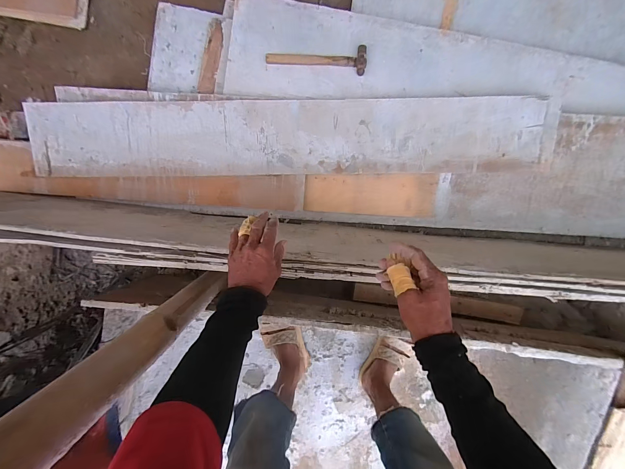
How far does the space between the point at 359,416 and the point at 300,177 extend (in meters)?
0.828

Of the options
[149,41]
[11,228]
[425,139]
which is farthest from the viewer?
[149,41]

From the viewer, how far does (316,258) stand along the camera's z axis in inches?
22.83

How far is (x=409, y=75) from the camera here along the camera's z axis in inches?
33.15

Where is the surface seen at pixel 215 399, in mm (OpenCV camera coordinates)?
(-117, 199, 341)

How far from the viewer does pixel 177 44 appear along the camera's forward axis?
877mm

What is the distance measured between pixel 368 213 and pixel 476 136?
1.228 feet

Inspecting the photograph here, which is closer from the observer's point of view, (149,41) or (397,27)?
(397,27)

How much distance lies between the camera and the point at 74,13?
89.7 cm

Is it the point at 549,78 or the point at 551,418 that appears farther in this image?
the point at 551,418

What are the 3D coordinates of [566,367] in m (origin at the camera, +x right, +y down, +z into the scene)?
(0.856, 0.449, 0.952)

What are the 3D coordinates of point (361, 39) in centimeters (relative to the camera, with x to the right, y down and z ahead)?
(14.3, -56.5, 81.7)

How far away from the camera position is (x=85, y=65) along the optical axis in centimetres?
91.4

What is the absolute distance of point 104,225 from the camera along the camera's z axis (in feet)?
2.194

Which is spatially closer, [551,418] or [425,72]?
[425,72]

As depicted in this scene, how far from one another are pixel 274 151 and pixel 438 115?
1.555ft

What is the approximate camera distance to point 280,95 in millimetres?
838

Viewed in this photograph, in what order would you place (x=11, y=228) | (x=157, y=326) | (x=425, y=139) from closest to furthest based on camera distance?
(x=157, y=326) → (x=11, y=228) → (x=425, y=139)

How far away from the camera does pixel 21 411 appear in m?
0.235

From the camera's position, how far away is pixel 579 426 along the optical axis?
960mm

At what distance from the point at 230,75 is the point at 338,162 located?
1.328 ft

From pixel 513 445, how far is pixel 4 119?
151.8 centimetres

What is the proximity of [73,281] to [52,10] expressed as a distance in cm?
87.8
